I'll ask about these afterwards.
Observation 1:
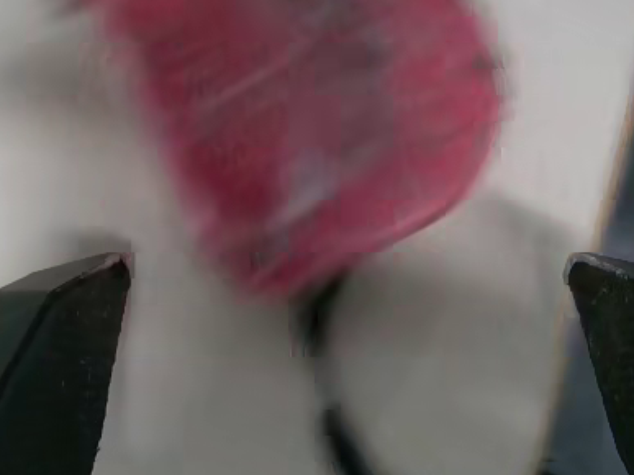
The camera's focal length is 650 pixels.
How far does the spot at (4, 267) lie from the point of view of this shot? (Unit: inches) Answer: 3.9 inches
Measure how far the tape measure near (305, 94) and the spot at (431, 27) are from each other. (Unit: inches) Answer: 0.9 inches
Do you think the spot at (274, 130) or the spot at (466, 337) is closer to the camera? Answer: The spot at (274, 130)
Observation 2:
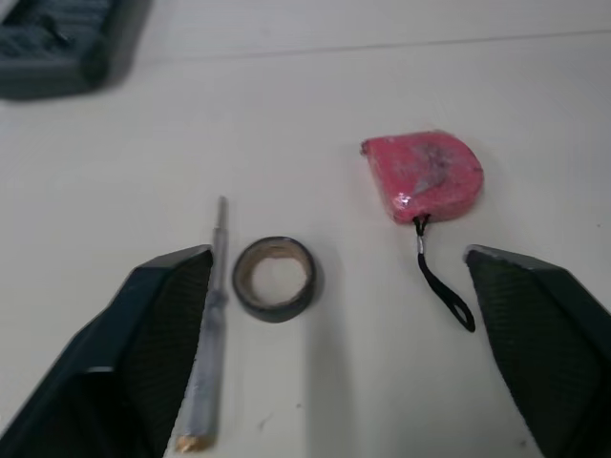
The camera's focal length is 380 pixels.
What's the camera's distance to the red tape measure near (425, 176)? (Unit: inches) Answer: 8.2 inches
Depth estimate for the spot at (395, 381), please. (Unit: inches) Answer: 6.5 inches
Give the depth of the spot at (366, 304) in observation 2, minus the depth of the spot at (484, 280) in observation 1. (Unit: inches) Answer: 2.7 inches
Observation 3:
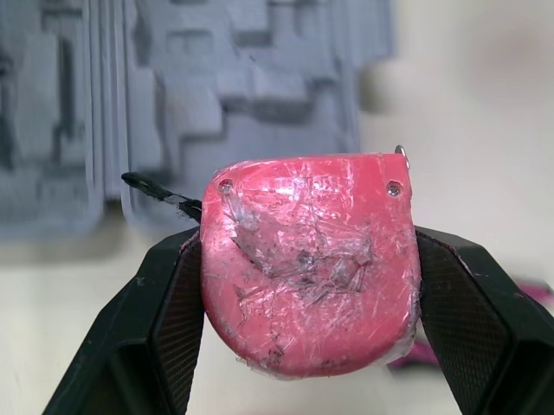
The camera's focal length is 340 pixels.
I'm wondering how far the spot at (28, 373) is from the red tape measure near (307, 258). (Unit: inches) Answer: 6.7 inches
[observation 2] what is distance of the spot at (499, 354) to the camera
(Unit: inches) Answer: 3.3 inches
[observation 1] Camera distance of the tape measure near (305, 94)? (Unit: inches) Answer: 3.7 inches
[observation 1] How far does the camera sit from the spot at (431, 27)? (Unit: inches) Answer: 3.9 inches
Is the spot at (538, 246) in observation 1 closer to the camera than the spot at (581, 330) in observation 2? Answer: No
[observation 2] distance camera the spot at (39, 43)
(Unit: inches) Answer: 10.8 inches
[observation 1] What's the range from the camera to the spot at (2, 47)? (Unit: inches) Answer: 4.1 inches
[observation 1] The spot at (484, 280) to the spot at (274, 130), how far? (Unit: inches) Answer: 2.0 inches
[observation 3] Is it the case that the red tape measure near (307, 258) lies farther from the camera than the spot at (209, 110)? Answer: No
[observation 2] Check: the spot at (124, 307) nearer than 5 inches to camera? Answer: Yes
